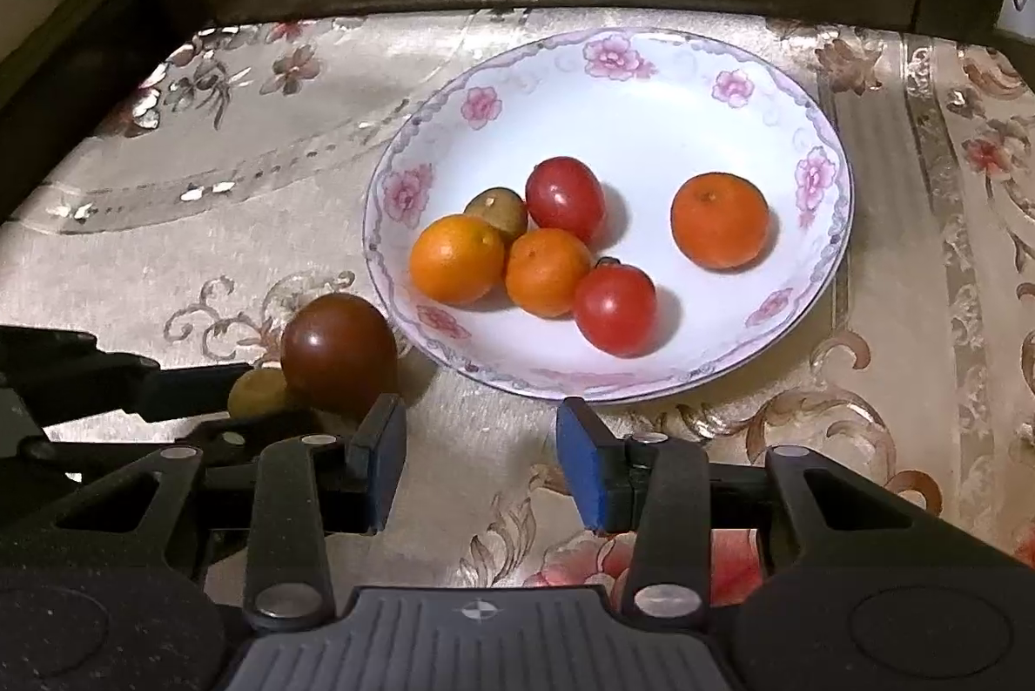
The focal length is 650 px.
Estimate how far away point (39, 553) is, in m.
0.054
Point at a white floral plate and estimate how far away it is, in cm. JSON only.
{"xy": [655, 110], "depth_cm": 26.9}
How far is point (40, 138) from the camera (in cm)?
35.5
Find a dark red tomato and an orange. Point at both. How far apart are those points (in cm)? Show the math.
Dark red tomato: pixel (564, 196), depth ≈ 22.6 cm
Orange: pixel (549, 259), depth ≈ 21.0 cm
Offset in the image plane ≈ 2.3 cm
Depth offset = 22.6 - 21.0 = 1.6 cm
Distance = sqrt(offset in the image plane^2 + depth offset^2) = sqrt(2.3^2 + 1.6^2) = 2.8 cm
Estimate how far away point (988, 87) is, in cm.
24.2
